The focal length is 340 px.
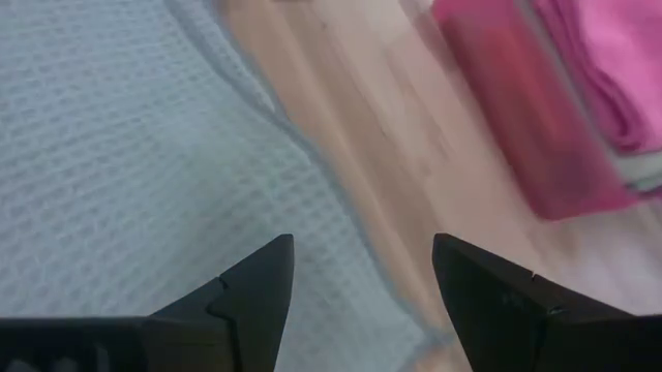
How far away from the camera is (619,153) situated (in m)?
0.230

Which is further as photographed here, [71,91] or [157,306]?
[71,91]

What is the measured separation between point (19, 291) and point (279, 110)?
15.1cm

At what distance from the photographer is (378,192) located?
0.218 meters

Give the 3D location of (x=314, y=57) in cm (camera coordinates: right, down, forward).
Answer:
(-1.2, -9.5, 24.4)

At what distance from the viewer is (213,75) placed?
0.203m

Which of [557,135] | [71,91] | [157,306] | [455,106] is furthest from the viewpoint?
[455,106]

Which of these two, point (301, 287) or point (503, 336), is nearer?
point (503, 336)

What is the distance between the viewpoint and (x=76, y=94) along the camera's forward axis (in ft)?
0.546

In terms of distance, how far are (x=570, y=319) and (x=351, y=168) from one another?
16.6 centimetres

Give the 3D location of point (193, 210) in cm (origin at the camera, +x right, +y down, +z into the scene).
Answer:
(-6.8, 1.1, 16.7)

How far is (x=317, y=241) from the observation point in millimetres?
187

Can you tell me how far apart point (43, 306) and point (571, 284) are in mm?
325

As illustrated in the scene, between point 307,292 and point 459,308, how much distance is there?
0.322 ft

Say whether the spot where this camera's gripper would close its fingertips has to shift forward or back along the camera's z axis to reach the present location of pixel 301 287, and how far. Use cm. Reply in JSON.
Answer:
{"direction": "forward", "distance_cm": 6.4}

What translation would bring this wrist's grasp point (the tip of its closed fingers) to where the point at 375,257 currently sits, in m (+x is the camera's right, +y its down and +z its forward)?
(0.016, 0.022, 0.089)

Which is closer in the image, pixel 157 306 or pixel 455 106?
pixel 157 306

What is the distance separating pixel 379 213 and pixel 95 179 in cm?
15.2

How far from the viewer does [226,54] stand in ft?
0.700

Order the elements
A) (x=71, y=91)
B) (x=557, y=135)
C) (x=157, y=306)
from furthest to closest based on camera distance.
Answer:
(x=557, y=135) → (x=71, y=91) → (x=157, y=306)

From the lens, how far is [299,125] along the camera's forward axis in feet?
0.702

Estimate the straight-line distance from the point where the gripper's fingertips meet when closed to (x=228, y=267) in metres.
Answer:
0.083

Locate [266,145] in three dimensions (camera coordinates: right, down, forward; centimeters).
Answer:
(-3.8, -2.5, 19.9)

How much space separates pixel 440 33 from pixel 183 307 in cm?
34.2

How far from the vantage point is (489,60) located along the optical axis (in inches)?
11.38

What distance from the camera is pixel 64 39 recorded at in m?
0.175

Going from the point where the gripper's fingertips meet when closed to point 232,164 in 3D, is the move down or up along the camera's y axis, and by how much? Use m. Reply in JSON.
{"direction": "up", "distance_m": 0.031}
